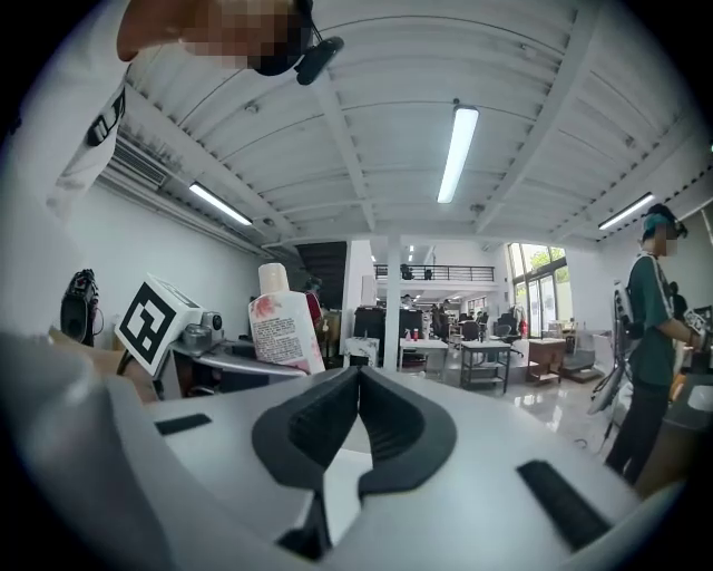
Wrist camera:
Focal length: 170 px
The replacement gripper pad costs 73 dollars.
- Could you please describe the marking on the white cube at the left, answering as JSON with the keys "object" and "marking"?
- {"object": "white cube", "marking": "black and white square fiducial-style pattern"}
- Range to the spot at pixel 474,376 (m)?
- 2.34 m
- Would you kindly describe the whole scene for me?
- This is a wide fisheye view of a bright indoor workspace with white walls, a ribbed white ceiling and long light fixtures. Dark gripper fingers are in the foreground, with desks and equipment further back. One person stands on the right, and part of another person is visible at the upper left.
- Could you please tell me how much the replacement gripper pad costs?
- 73 dollars
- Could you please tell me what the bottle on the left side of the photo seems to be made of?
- The bottle appears to be made of plastic.
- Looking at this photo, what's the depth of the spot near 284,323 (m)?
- 0.15 m
